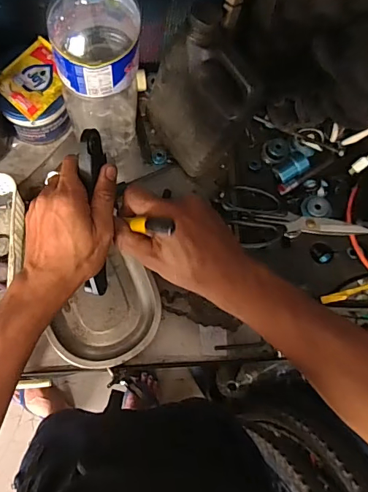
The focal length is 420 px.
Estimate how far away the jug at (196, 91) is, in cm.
52.9
